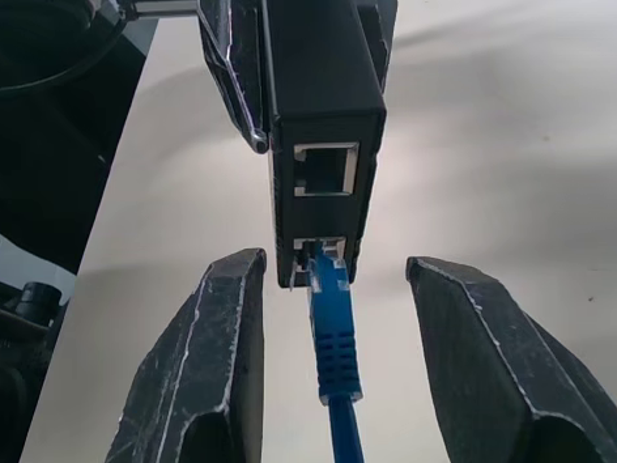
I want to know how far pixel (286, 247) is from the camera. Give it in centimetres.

11.3 centimetres

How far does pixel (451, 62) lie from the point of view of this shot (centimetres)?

29.0 centimetres

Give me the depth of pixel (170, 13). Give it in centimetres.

14.2 centimetres

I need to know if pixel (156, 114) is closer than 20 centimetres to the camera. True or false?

false

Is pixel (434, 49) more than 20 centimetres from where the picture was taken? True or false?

true

